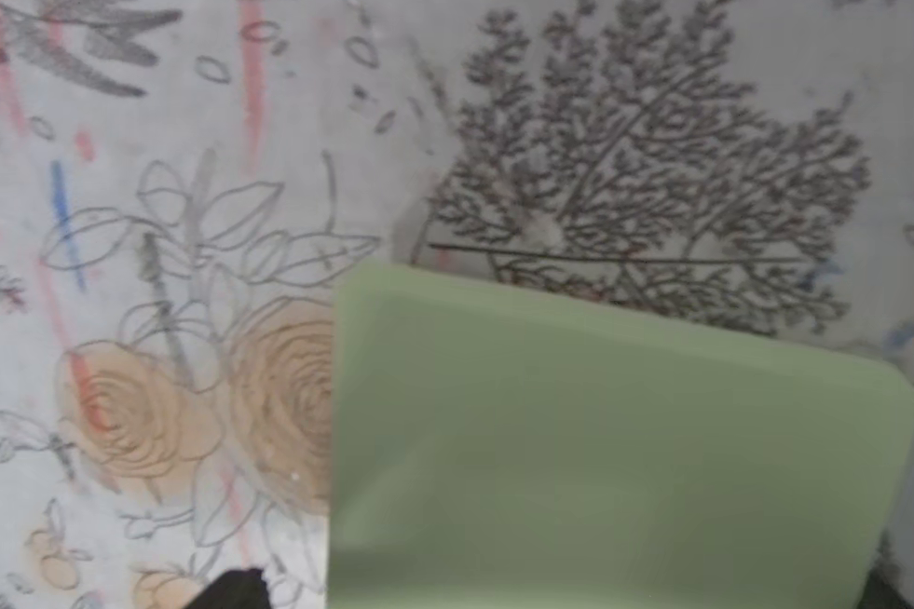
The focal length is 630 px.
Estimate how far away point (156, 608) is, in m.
0.126
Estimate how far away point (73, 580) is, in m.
0.129
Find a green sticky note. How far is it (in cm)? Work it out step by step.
Position in the image: (582, 572)
Edge pixels: (332, 500), (853, 607)
Apparent size = sqrt((853 - 332)**2 + (607 - 500)**2) = 532 px
Actual size ~ 7.5 cm
Distance = focal length * actual size / apparent size = 630 * 7.5 / 532 = 8.9 cm
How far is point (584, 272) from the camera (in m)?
0.093
